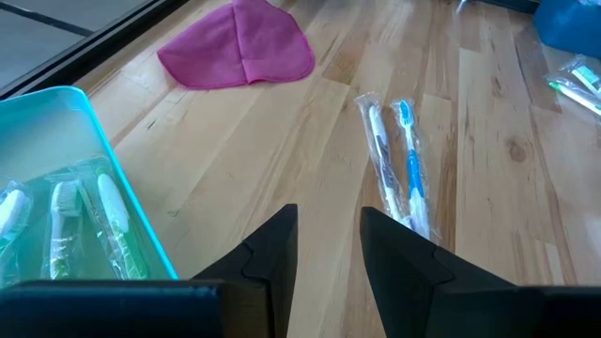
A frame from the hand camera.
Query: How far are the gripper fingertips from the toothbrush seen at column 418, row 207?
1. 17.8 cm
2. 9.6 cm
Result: 1
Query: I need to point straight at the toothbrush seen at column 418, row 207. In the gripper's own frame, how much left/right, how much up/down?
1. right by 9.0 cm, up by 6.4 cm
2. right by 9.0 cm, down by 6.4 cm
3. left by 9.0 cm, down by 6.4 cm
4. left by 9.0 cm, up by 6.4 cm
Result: 2
